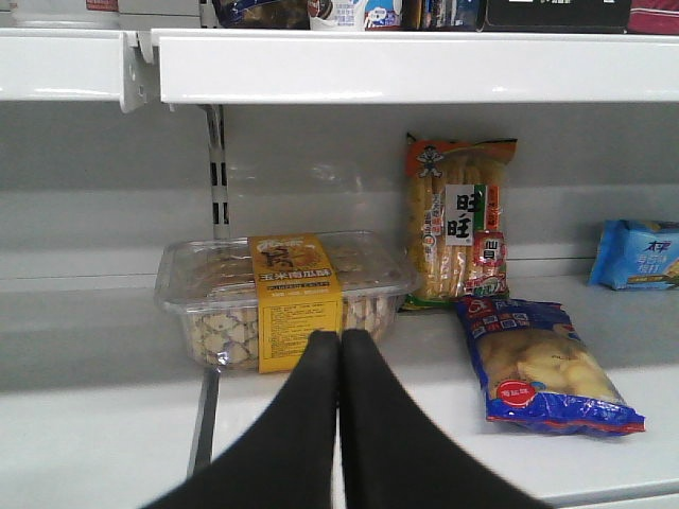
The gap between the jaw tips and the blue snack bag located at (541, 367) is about 38 centimeters.
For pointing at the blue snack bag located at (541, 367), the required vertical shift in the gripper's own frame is down.
